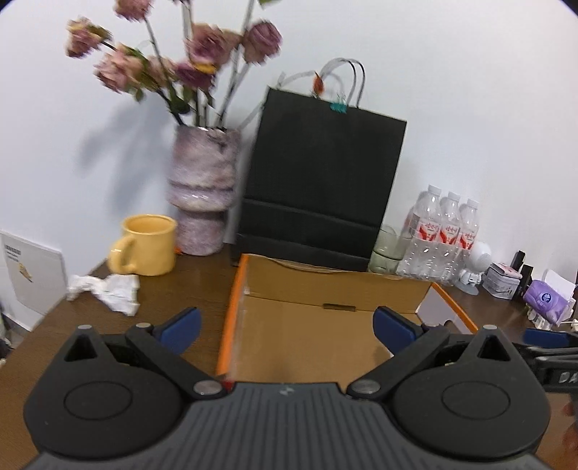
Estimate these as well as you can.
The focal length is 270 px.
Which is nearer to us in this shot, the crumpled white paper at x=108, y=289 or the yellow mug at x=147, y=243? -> The crumpled white paper.
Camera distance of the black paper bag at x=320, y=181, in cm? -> 45.7 cm.
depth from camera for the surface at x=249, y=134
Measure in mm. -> 512 mm.
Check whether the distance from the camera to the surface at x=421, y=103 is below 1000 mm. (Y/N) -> Y.
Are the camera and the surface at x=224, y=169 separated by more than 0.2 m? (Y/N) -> Y.
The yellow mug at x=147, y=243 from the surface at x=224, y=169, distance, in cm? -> 18.4 cm.
